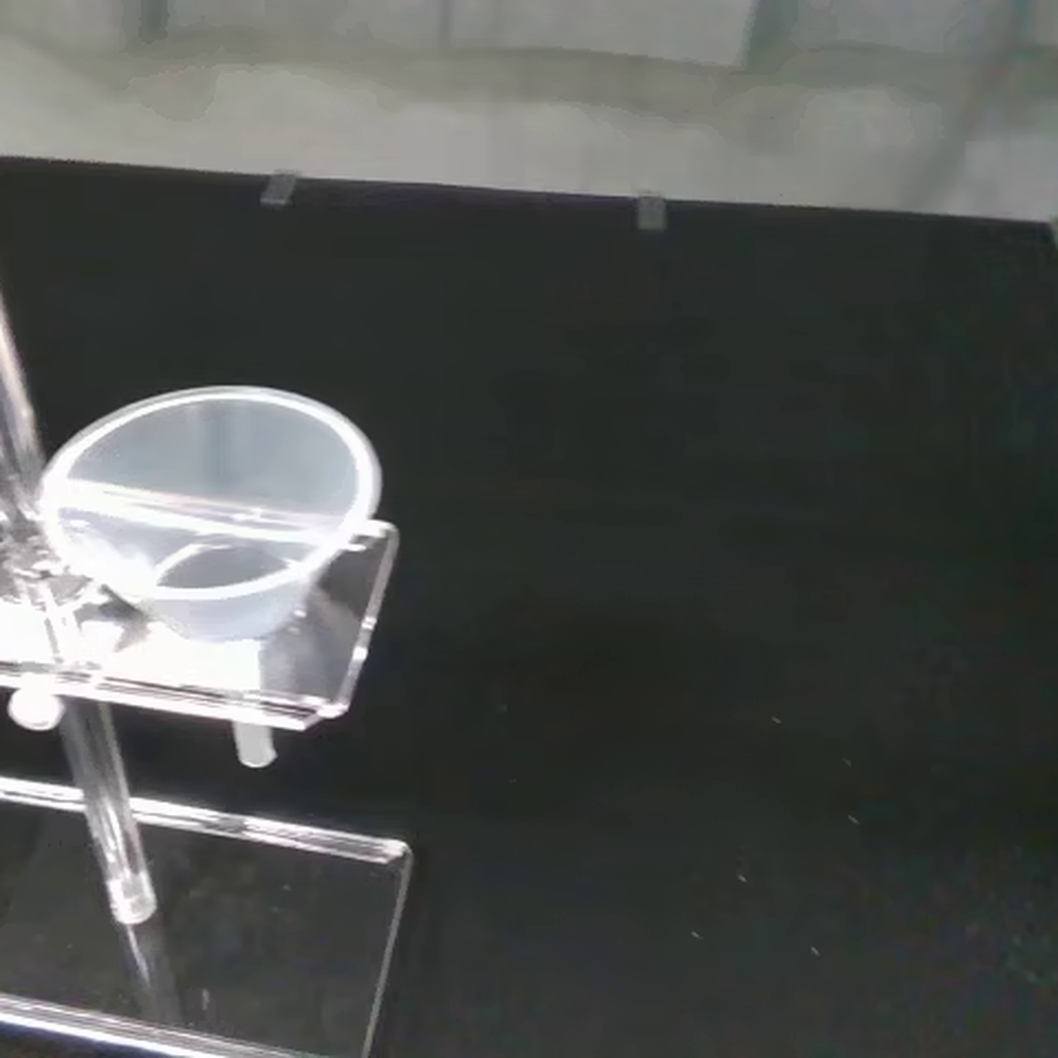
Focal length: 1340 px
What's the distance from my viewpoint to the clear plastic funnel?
0.395 m, roughly.
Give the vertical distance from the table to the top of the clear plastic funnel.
It reaches 0.225 m.
